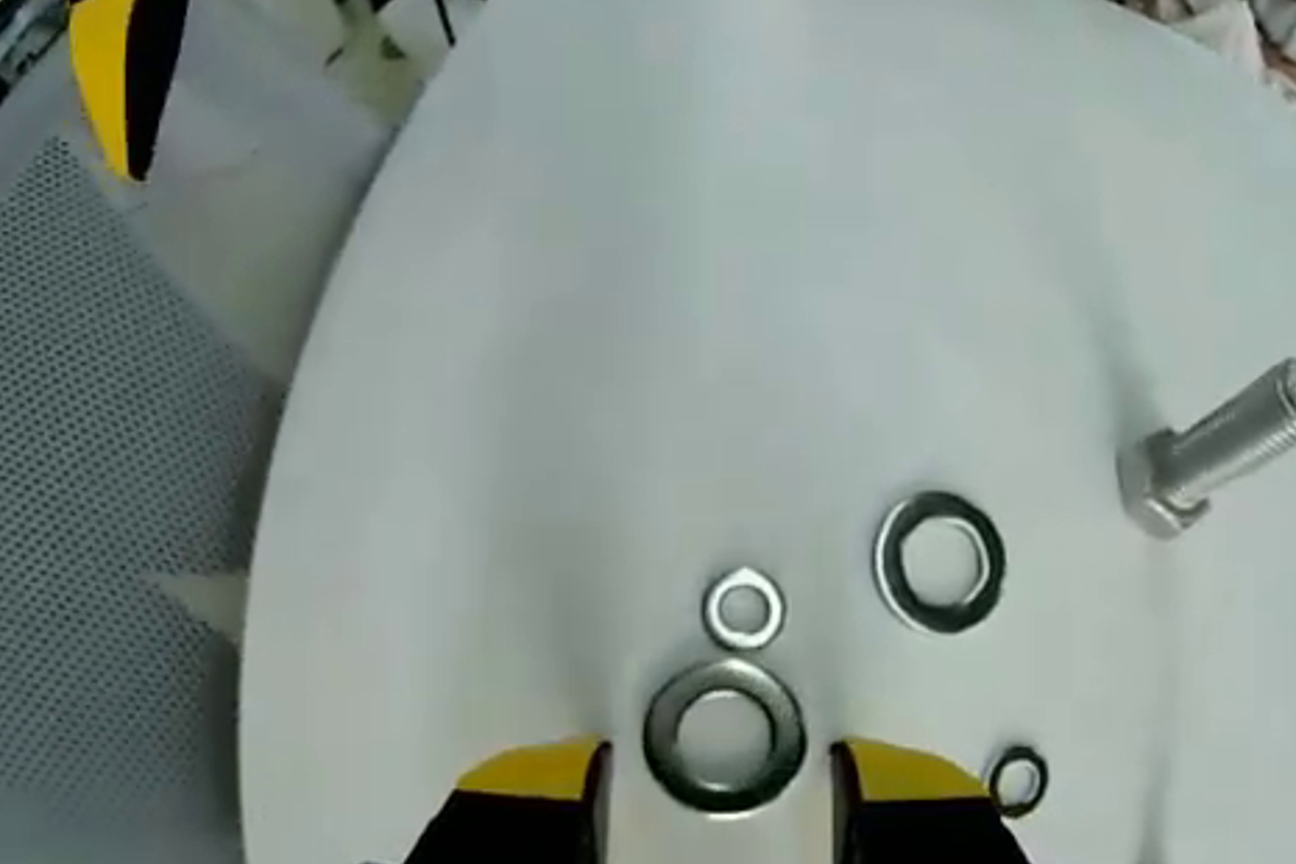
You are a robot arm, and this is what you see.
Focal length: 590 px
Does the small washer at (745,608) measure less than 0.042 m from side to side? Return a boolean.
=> true
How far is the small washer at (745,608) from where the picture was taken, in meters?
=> 0.130
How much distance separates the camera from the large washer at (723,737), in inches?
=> 4.7
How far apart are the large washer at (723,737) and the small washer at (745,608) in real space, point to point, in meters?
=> 0.029
